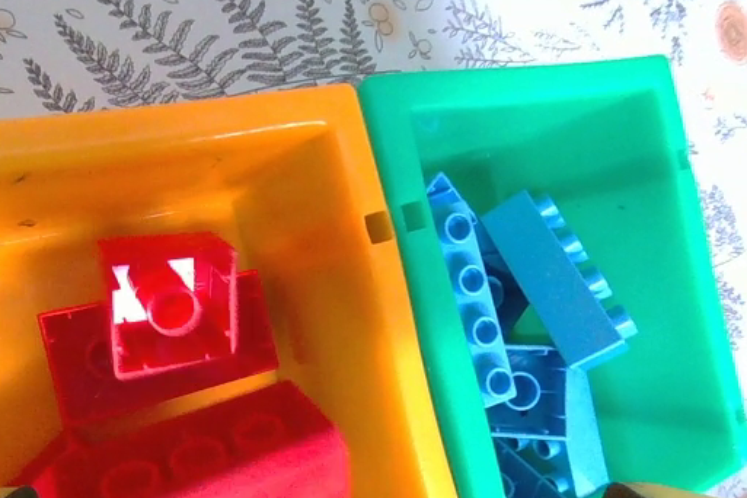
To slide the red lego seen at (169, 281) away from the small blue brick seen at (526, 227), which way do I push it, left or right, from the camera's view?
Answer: left
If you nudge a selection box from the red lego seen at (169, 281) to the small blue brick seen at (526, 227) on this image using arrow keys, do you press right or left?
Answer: right
